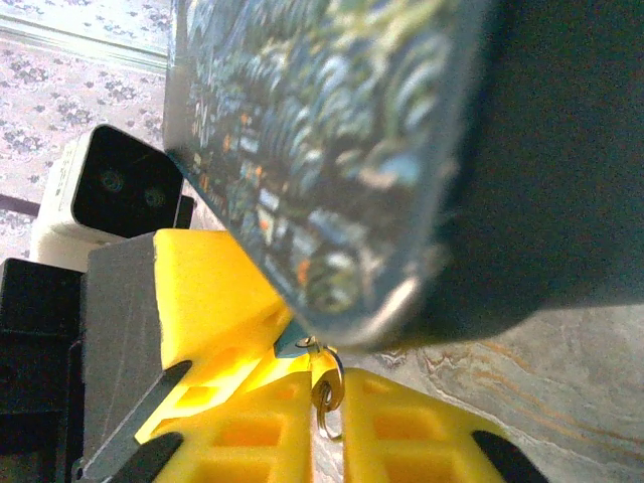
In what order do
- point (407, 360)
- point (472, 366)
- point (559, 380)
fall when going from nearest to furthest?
point (559, 380) → point (472, 366) → point (407, 360)

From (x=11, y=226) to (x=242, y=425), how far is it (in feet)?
2.21

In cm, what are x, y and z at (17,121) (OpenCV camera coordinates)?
(-46.8, -18.3, 59.4)

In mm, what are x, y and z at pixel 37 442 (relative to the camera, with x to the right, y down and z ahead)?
(-72, 51, 98)

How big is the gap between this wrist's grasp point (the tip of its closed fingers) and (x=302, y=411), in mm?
24

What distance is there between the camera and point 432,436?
0.07 meters

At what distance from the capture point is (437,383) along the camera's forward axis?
0.12 metres

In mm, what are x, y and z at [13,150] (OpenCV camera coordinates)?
(-469, -137, 588)

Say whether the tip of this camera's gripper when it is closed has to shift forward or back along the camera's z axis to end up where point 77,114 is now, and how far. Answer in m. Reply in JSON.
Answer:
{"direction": "forward", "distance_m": 0.542}

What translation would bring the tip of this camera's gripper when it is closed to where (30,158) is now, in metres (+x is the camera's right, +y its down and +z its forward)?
(-0.451, -0.162, 0.503)

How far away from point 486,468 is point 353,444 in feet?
0.07

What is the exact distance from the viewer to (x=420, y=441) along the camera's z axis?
0.06 metres

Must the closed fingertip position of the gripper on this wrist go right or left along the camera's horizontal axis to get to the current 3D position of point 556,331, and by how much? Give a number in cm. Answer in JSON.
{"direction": "right", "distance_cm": 5.3}

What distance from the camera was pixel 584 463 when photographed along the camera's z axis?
0.08m

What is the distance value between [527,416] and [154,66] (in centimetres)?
77.2

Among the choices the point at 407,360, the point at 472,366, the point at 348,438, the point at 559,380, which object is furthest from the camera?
the point at 407,360

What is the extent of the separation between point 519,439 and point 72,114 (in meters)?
0.75

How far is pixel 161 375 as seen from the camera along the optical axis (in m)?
0.07

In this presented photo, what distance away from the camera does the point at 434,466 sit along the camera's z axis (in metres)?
0.06

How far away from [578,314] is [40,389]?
0.13 metres

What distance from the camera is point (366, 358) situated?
0.16 metres

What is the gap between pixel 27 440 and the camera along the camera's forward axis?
0.321 ft

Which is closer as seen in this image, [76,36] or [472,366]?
[472,366]

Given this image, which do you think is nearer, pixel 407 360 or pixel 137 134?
pixel 407 360

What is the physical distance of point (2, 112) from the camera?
1.923 ft

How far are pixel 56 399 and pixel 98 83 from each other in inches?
27.81

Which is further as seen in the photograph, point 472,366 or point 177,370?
point 472,366
